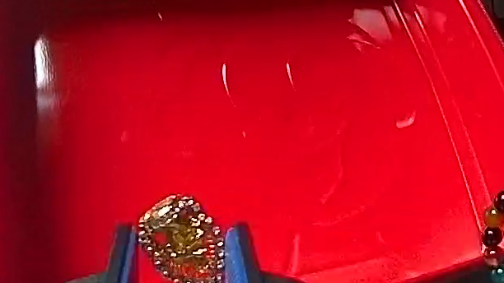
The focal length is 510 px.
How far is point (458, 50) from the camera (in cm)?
26.1
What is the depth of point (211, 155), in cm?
25.0
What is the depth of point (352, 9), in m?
0.308
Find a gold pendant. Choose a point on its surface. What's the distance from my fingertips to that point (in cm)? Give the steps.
Where the fingertips would meet: at (179, 238), depth ≈ 13.1 cm
Gold pendant: at (178, 234), depth ≈ 12.2 cm
Forward = object depth - fingertip depth = 12.2 - 13.1 = -0.9 cm
Right of the fingertips ≈ 0.0 cm
Down from the fingertips ≈ -0.3 cm
Straight-line distance = √(forward² + right² + down²) = √((-0.9)² + 0.0² + (-0.3)²) = 0.9 cm
